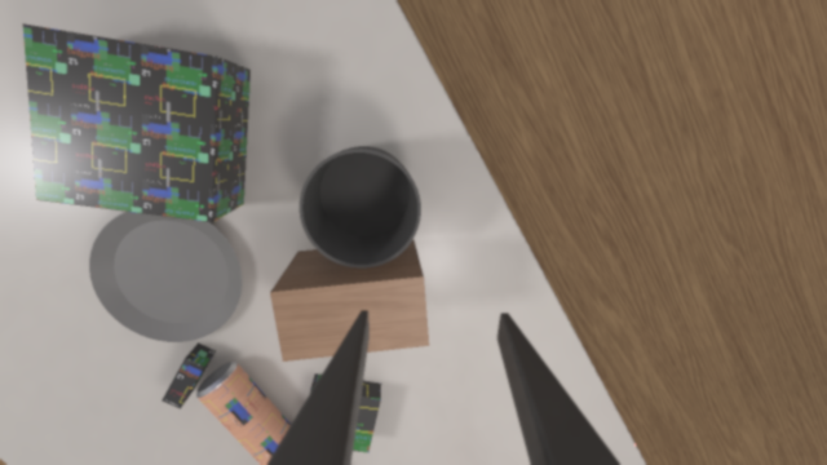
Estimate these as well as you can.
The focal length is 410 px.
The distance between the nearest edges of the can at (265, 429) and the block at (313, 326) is 10.3 centimeters.
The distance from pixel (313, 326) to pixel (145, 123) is 22.3 centimeters.
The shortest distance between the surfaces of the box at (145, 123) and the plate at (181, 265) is 0.9 centimeters.
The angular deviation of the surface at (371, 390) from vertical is 1°.
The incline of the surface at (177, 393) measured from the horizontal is 0°.
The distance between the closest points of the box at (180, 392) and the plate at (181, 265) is 0.9 centimeters.
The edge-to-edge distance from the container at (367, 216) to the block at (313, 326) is 0.5 centimeters.
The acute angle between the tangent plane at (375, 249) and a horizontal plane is 89°.
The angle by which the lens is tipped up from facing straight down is 16°.
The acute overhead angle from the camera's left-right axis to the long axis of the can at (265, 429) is 58°.
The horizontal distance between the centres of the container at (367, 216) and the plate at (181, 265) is 23.9 centimeters.
